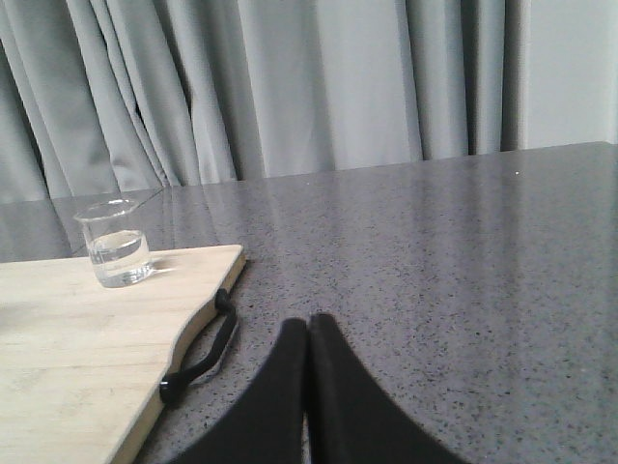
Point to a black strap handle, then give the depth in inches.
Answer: (219, 343), 11.4 inches
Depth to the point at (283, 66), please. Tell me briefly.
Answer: It's 27.3 inches away.
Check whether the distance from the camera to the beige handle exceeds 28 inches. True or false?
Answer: I don't see the beige handle anywhere in the frame.
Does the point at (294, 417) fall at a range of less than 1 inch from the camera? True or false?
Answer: False.
